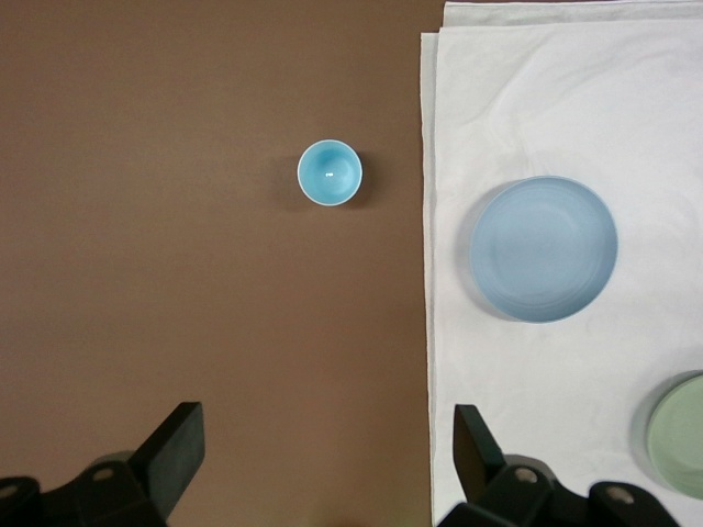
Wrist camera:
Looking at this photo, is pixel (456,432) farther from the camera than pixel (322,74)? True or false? False
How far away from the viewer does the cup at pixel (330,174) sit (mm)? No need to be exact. 572
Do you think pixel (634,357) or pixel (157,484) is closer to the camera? pixel (157,484)
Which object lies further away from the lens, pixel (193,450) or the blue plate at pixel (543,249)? blue plate at pixel (543,249)
